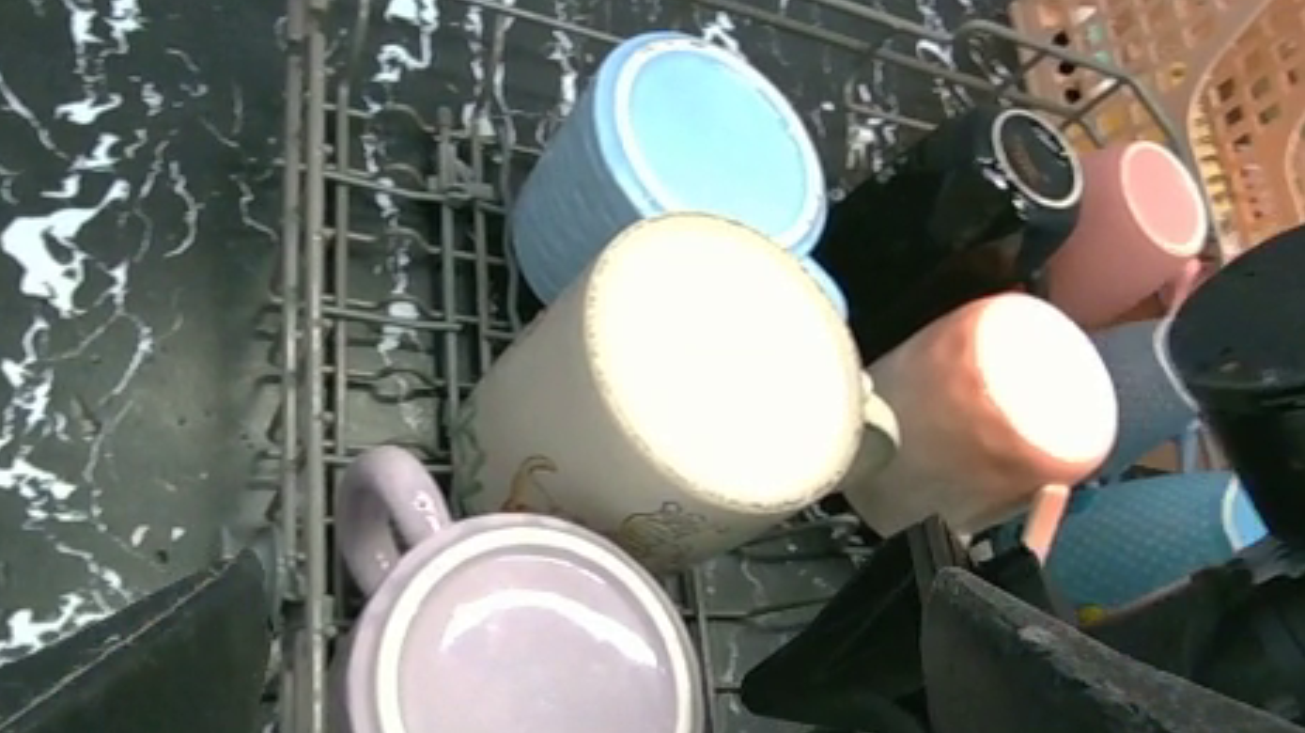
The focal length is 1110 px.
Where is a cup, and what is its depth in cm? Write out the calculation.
Location: (514, 675)
Edges: (334, 665), (700, 682)
Size in the image = sqrt((700 - 334)^2 + (682 - 665)^2) = 366 px
Real size: about 10.3 cm
Distance = focal length * real size / size in the image = 1110 * 10.3 / 366 = 31.2 cm
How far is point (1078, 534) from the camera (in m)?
0.472
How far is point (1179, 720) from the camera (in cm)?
8.8
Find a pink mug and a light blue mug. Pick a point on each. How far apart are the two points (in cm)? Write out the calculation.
Pink mug: pixel (1140, 229), depth: about 48.0 cm
Light blue mug: pixel (675, 131), depth: about 39.5 cm
Difference across the image: about 21.0 cm
Depth difference = 48.0 - 39.5 = 8.5 cm
Straight-line distance = sqrt(difference across the image^2 + depth difference^2) = sqrt(21.0^2 + 8.5^2) = 22.7 cm
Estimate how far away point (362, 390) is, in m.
0.411
